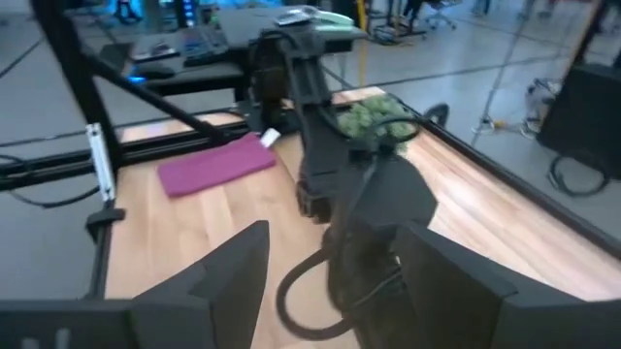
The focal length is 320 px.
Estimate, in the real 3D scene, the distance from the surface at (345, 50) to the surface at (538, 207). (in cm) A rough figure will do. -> 74 centimeters
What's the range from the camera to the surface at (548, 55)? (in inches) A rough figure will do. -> 150 inches
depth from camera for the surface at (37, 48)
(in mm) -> 4100 millimeters
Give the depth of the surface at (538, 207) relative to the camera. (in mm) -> 571 millimeters
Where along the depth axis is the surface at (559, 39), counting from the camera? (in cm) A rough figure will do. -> 406 centimeters
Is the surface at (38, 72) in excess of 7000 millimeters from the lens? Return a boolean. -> false
